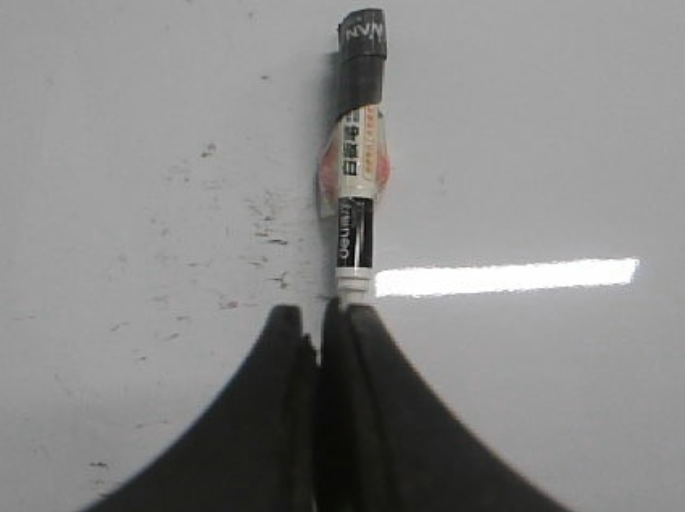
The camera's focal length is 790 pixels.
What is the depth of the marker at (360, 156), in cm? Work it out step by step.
Actual size ≈ 1.6 cm
Edges: (336, 156), (377, 157)
Size in pixels = sqrt((377 - 336)^2 + (157 - 156)^2) = 41 px
Distance from the camera = focal length * actual size / size in pixels = 790 * 1.6 / 41 = 30.8 cm
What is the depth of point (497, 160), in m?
0.344
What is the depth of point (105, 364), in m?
0.327
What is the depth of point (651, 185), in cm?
34.2
